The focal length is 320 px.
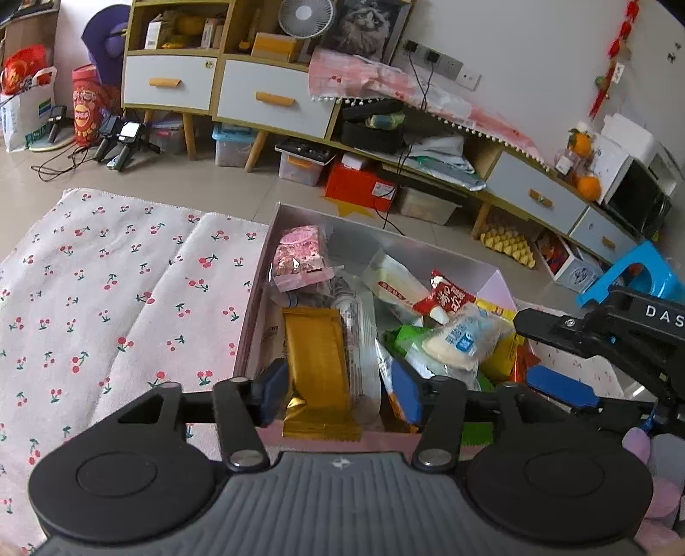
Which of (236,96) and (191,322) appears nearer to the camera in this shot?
(191,322)

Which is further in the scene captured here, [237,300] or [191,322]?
[237,300]

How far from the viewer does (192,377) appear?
0.624ft

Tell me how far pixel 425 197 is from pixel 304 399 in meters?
1.009

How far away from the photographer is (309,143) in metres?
0.947

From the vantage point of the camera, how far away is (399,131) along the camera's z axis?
86.6cm

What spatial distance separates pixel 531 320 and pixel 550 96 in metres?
1.313

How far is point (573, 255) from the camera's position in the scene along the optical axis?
1075 millimetres

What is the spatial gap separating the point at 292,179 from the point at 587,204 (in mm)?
1124

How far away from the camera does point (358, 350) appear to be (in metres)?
0.206

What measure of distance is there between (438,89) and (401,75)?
12.4cm

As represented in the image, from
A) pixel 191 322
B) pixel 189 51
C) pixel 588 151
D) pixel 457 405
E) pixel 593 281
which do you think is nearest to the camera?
pixel 457 405

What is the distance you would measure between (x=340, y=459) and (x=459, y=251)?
108.2 cm

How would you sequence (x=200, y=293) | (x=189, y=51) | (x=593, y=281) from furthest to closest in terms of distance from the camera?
(x=593, y=281) → (x=189, y=51) → (x=200, y=293)

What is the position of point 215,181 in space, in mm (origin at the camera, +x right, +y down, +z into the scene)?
(-399, -350, 929)

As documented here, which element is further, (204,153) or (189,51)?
(204,153)

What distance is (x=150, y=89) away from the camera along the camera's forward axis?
2.453 ft

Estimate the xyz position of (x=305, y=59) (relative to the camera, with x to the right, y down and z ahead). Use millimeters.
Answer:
(-106, -703, 780)

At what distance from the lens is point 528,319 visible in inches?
6.04

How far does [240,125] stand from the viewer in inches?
34.18

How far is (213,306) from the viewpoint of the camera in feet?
0.770

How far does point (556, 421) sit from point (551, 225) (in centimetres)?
125.2

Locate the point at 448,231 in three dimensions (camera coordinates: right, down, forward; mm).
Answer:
(403, -220, 1117)
